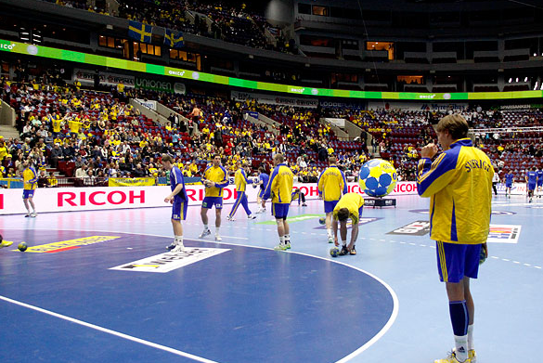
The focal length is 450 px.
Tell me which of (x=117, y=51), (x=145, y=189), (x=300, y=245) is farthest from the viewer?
(x=117, y=51)

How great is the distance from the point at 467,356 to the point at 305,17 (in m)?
52.6

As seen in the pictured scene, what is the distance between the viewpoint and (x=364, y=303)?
18.2 ft

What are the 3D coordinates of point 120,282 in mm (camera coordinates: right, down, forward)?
(-2258, 1511, 6783)

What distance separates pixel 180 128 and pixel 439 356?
95.2ft

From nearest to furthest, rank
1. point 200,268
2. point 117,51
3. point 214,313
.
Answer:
point 214,313 < point 200,268 < point 117,51

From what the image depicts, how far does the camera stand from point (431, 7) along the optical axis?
5414 centimetres

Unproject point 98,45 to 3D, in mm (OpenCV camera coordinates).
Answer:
(-14271, -11285, 37602)

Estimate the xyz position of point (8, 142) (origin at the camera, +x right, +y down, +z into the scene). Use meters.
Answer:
(-12.18, -1.81, 21.16)

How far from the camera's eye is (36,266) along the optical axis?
8.02 metres

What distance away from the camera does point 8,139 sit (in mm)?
22514

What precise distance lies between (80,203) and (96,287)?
563 inches

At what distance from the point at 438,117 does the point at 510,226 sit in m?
40.3

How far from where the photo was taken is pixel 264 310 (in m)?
5.31

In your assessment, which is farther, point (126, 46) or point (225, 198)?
point (126, 46)

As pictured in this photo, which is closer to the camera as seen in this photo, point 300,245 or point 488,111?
point 300,245

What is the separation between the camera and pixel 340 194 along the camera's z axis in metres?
10.00

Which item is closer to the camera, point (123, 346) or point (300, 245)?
point (123, 346)

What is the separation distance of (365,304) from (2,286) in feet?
16.9

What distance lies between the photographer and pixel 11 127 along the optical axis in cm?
2461

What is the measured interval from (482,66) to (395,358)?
54439 millimetres

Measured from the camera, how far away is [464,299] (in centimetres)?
373

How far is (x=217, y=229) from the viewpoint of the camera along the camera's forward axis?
11.3m
